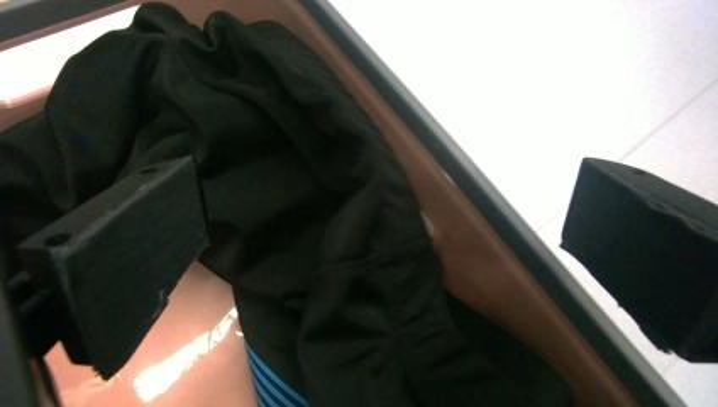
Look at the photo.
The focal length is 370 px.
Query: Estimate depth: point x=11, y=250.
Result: 15.2 centimeters.
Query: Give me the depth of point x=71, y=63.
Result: 14.2 centimeters.
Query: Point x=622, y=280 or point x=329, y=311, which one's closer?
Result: Point x=622, y=280.
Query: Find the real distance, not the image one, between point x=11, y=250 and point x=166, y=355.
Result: 7.7 centimeters.
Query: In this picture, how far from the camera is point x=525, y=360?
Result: 12.4 centimeters.
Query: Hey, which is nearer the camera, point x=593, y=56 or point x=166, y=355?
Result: Point x=166, y=355.
